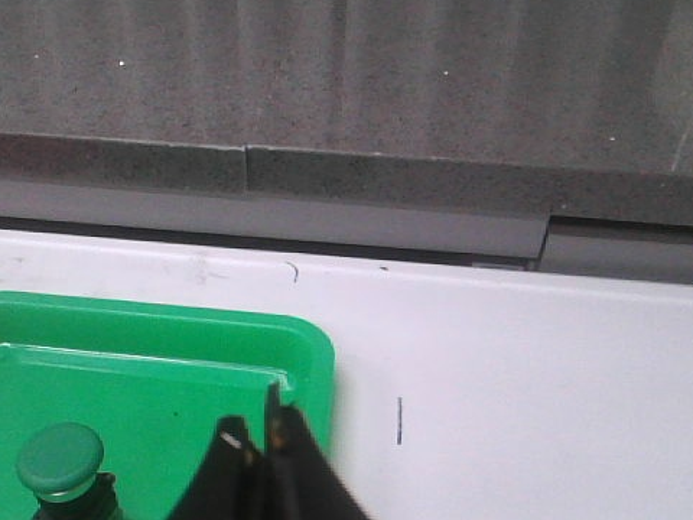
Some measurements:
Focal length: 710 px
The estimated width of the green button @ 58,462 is 1.4 inches.
